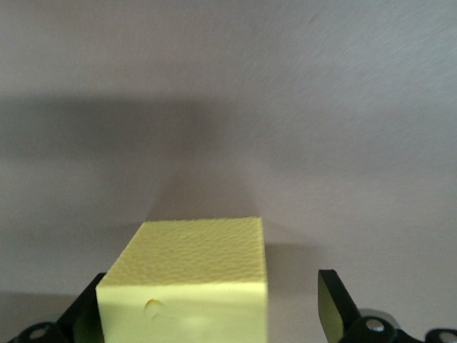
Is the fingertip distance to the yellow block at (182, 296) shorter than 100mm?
Yes.
